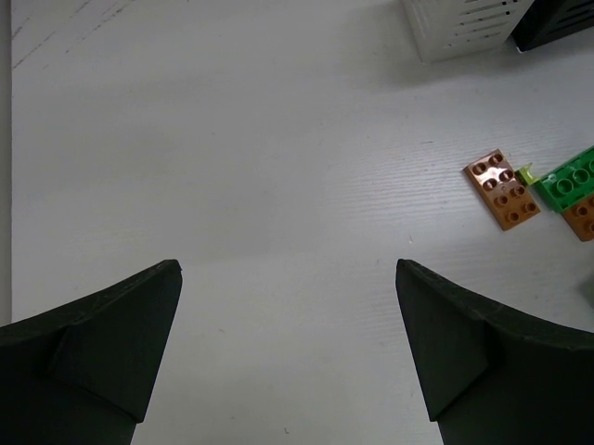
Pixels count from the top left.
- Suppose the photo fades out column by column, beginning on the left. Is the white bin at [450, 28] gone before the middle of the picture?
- no
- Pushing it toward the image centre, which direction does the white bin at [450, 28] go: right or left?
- left
